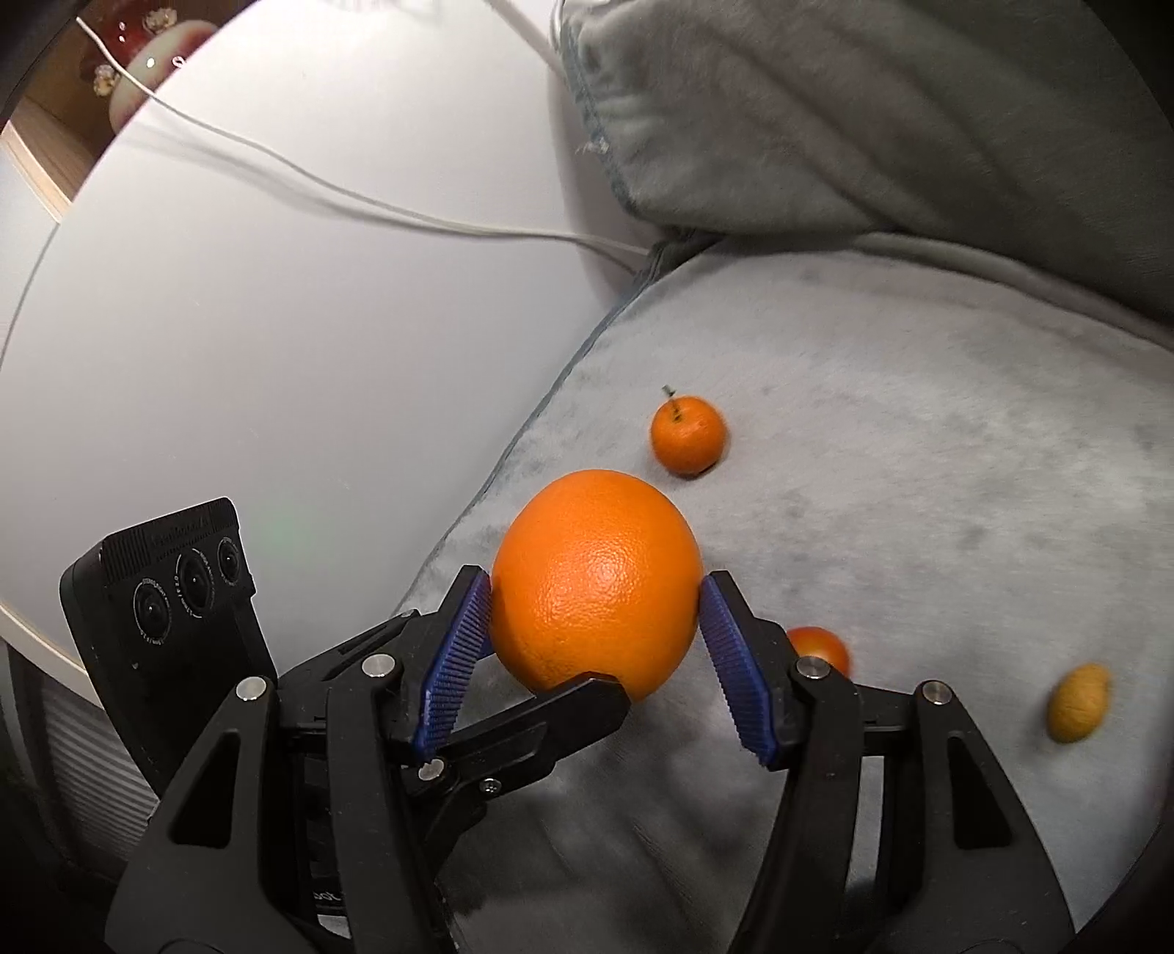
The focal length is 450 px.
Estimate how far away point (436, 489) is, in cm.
31.2
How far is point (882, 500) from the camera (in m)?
0.152
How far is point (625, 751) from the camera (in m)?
0.156
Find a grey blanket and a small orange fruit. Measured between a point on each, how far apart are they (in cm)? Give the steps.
Grey blanket: pixel (943, 481), depth ≈ 13.7 cm
Small orange fruit: pixel (687, 432), depth ≈ 20.3 cm
Offset in the image plane ≈ 9.6 cm
Depth offset = 20.3 - 13.7 = 6.6 cm
Distance = sqrt(offset in the image plane^2 + depth offset^2) = sqrt(9.6^2 + 6.6^2) = 11.6 cm
